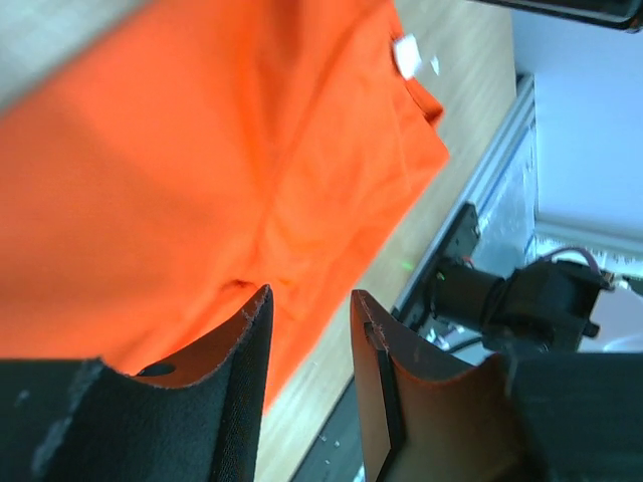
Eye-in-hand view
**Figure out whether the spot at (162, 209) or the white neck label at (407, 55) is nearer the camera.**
the spot at (162, 209)

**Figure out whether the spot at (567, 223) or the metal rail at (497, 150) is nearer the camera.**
the metal rail at (497, 150)

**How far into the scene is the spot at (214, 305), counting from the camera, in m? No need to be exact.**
0.20 metres

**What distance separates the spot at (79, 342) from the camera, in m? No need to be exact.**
0.16 metres

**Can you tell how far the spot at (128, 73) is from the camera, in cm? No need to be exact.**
15 centimetres

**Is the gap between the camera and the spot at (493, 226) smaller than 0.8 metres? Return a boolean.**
true

